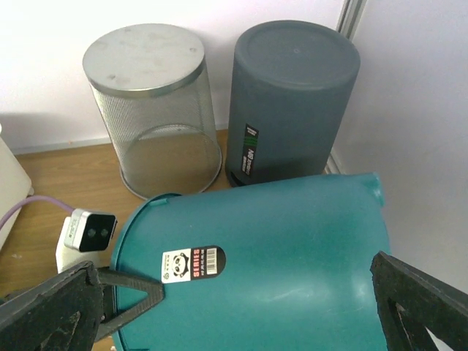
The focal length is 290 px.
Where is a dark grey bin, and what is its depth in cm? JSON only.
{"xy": [292, 96], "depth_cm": 38.5}
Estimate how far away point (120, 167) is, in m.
0.644
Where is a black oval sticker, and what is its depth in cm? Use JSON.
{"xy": [194, 264], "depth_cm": 27.1}
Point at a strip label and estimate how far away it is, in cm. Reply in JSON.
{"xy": [250, 150], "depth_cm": 49.1}
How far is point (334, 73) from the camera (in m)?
0.396
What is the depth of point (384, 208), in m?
0.572
